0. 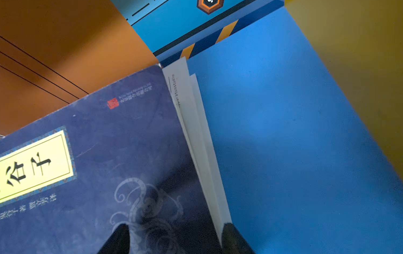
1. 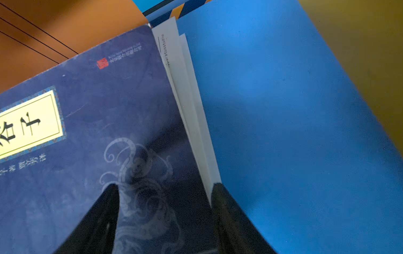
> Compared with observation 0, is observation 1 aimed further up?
no
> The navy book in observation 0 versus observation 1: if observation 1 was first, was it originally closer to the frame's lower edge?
no
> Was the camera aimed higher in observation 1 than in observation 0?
no
